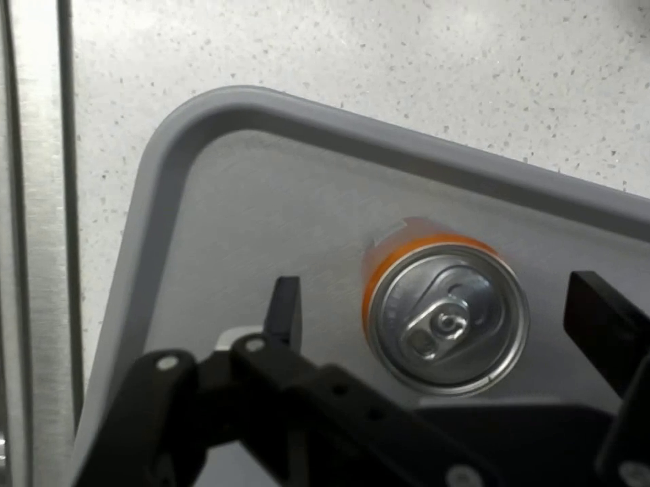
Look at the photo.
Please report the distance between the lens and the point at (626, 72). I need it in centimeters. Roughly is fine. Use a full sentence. The z-distance from the camera to the point at (626, 72) is 25 centimeters.
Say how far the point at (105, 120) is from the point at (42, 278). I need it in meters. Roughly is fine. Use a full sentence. In the real scene, the point at (105, 120) and the point at (42, 278) are separated by 0.10 meters, point to point.
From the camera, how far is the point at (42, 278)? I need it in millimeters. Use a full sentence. In this image, the depth of the point at (42, 278) is roughly 282 millimeters.
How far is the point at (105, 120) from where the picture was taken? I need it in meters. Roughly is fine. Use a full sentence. From where the picture was taken, the point at (105, 120) is about 0.27 meters away.
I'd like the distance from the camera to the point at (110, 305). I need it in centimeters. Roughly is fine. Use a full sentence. From the viewpoint of this photo, the point at (110, 305) is 27 centimeters away.
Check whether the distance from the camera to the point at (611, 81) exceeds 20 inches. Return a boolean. False
